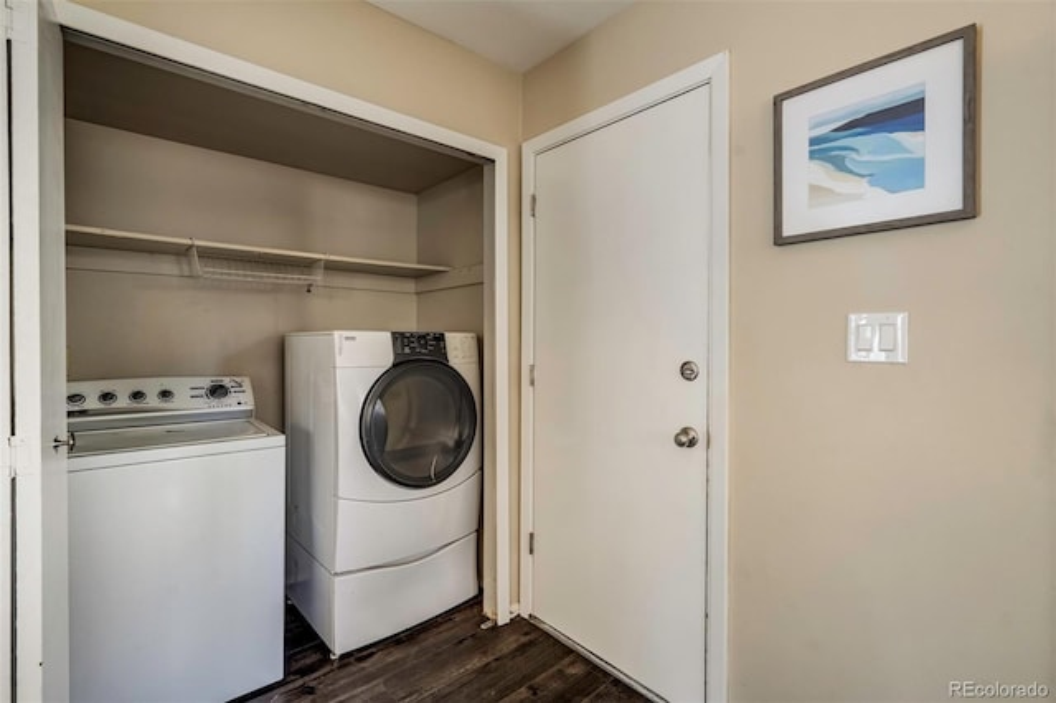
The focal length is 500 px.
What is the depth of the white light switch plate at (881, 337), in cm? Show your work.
Endpoints: (847, 337), (907, 337)
Physical size ≈ 14.7 cm
Apparent size = 907 - 847 = 60 px
Depth = focal length * physical size / apparent size = 500 * 14.7 / 60 = 122.5 cm
